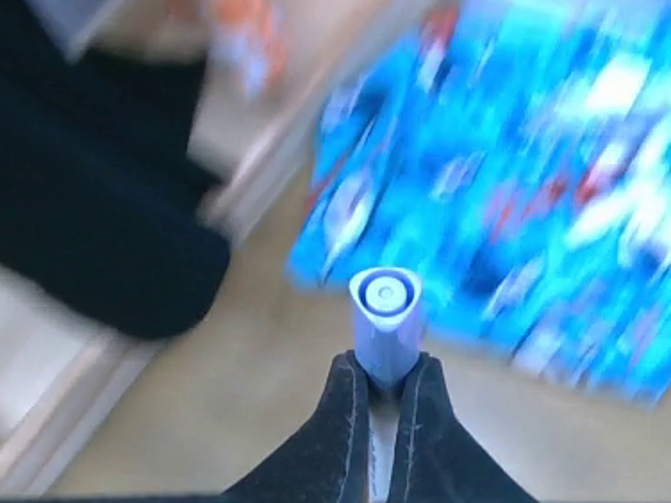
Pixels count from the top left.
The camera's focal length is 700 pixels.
* **farthest of pixel (56, 213) and pixel (331, 354):** pixel (331, 354)
* **sensor-to-pixel (97, 313) distance (centimetres):** 40
* **pixel (150, 202) depth (from camera) (centimetres):** 40
* **pixel (377, 107) camera depth (centimetres):** 56
* **pixel (29, 181) depth estimate (centimetres):** 33
* **pixel (348, 197) depth value (centimetres):** 53
